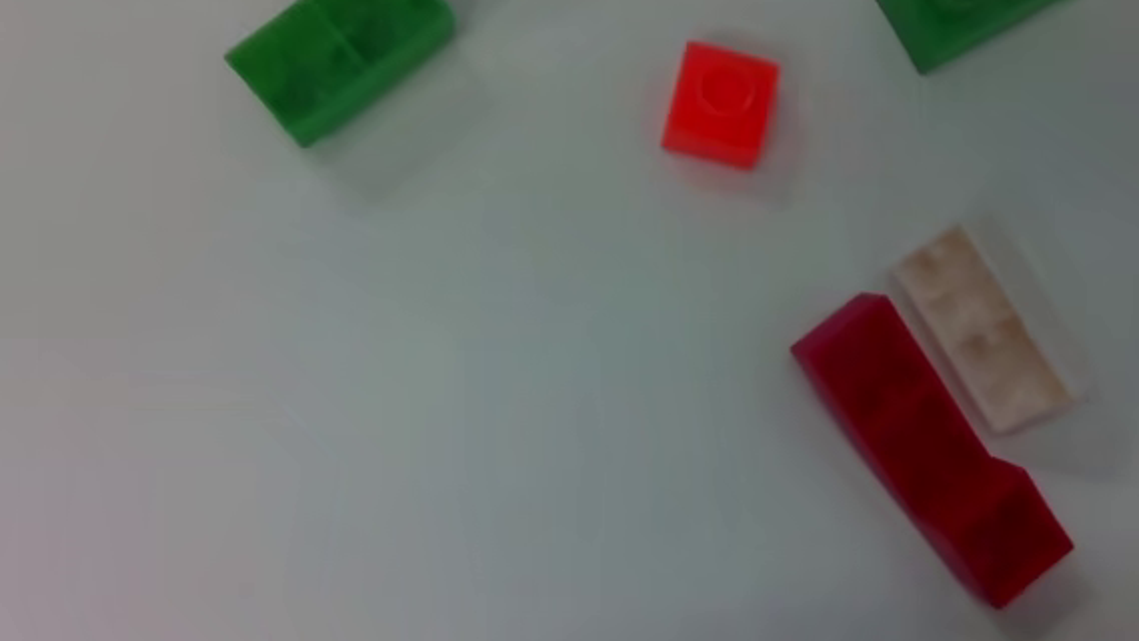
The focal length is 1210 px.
What does the dark red block at (931, 449) measure across, in m? Just the number.
Answer: 0.016
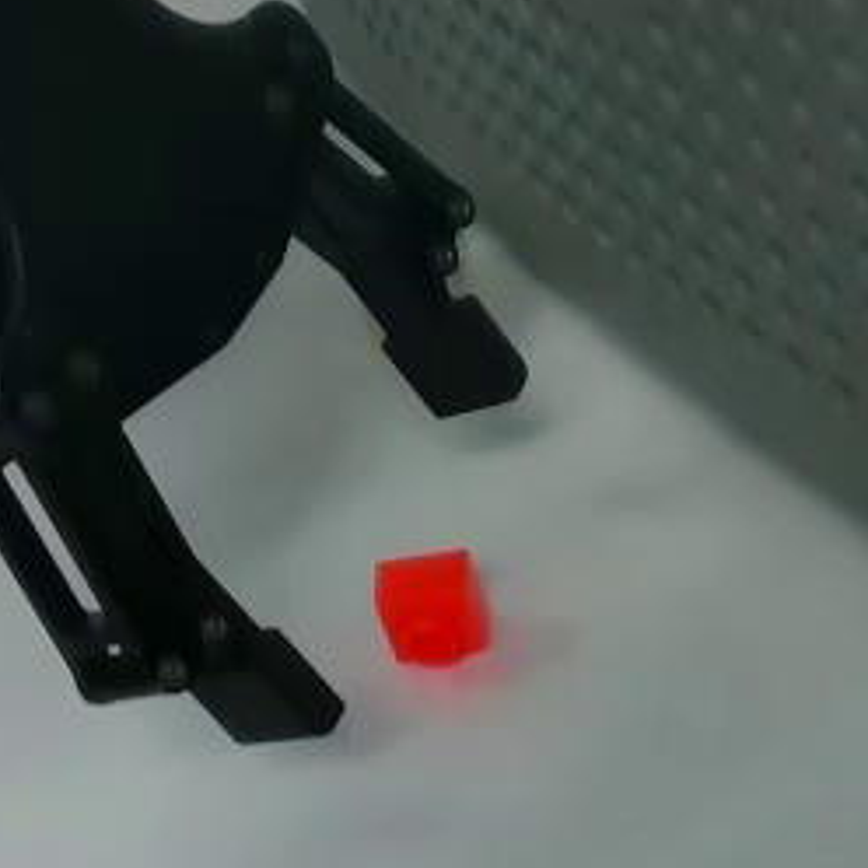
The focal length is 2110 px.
What does the small red block at (435, 603) measure across, in m? Just the number.
Answer: 0.019
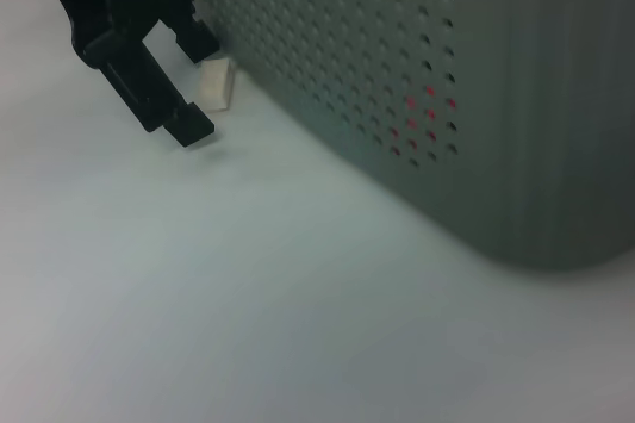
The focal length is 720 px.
What does the small pale block at (218, 84) measure across, in m? Just the number.
Answer: 0.019
